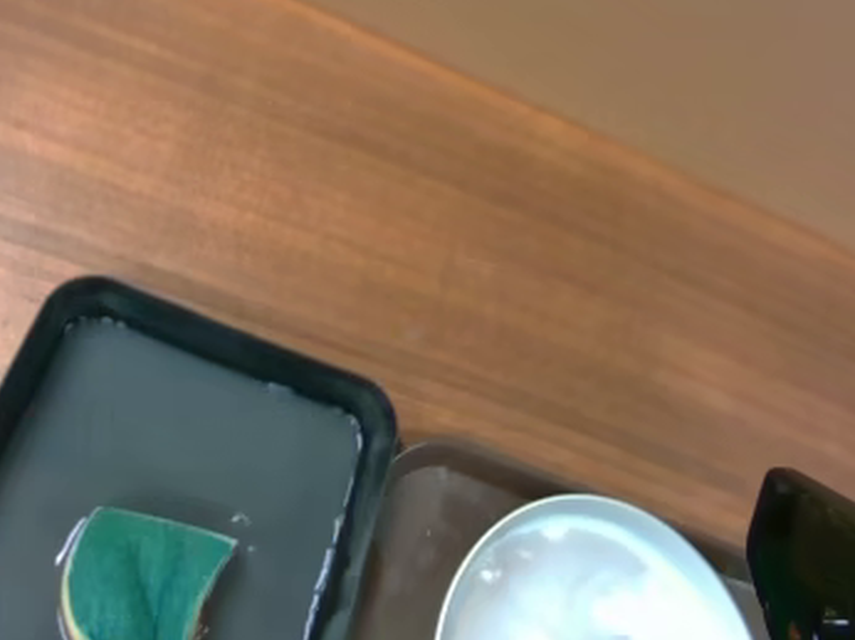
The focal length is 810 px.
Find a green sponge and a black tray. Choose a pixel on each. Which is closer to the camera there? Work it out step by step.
Green sponge: at (144, 564), depth: about 35.8 cm
Black tray: at (129, 362), depth: about 42.1 cm
Comparison: 35.8 < 42.1
Answer: green sponge
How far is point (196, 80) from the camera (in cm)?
52.3
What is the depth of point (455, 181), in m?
0.544
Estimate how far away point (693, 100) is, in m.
0.555
